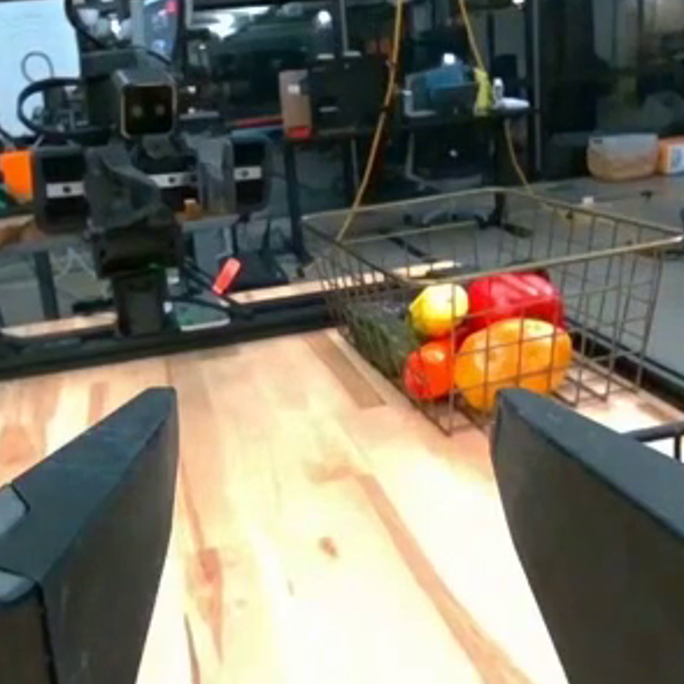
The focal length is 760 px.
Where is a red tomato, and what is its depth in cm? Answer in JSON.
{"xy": [510, 294], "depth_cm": 62.0}
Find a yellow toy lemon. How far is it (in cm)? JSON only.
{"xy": [438, 308], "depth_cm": 59.9}
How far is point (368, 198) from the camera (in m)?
4.683
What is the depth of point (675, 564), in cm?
6.6
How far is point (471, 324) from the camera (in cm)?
60.3
